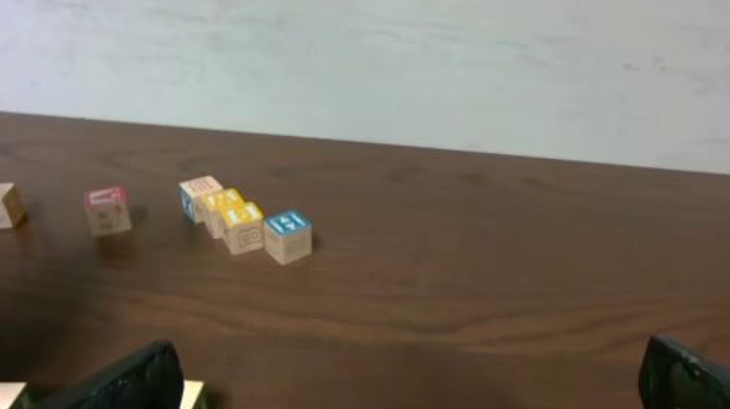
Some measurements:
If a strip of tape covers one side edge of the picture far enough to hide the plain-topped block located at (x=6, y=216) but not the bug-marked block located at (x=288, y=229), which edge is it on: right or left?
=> left
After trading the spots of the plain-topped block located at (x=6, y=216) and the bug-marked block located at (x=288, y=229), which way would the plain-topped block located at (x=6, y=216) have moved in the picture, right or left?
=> right
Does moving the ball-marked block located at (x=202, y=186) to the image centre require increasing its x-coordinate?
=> yes
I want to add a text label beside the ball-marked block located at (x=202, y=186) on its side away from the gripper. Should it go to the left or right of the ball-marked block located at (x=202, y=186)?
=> left
